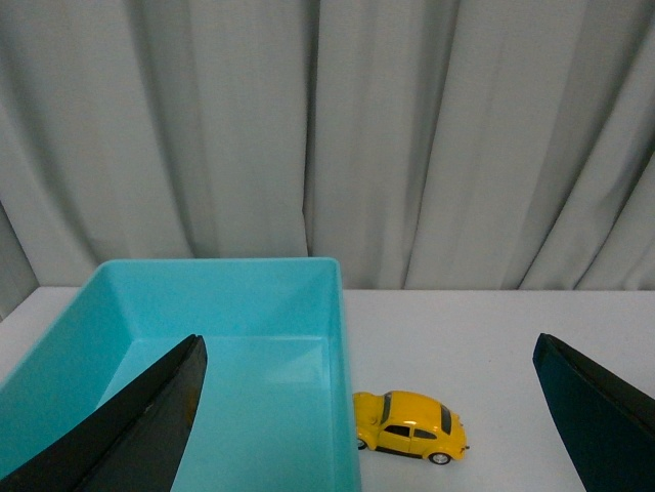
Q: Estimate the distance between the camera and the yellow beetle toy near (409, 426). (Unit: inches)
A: 12.8 inches
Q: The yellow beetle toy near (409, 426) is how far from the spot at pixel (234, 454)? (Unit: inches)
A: 5.8 inches
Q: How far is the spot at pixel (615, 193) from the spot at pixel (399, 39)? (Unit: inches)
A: 12.2 inches
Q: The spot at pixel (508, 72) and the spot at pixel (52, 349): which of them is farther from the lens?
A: the spot at pixel (508, 72)
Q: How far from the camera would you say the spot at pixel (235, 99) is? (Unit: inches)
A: 15.5 inches
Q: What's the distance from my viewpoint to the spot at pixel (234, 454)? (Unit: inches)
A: 13.4 inches
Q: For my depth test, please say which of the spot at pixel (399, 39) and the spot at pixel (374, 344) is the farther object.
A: the spot at pixel (374, 344)
